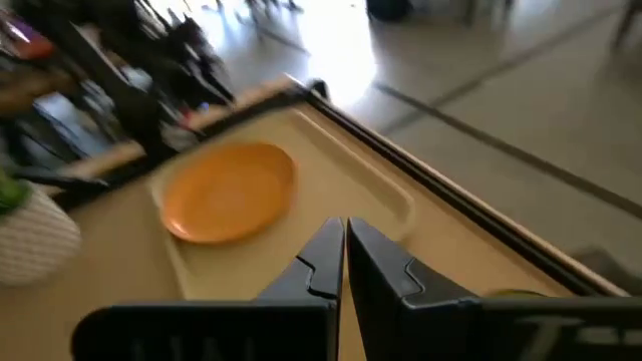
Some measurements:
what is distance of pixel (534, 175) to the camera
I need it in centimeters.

approximately 177.5 centimeters

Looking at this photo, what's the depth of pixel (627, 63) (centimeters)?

approximately 240.1 centimeters

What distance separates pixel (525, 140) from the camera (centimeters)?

approximately 198.6 centimeters

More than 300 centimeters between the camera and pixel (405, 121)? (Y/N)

N

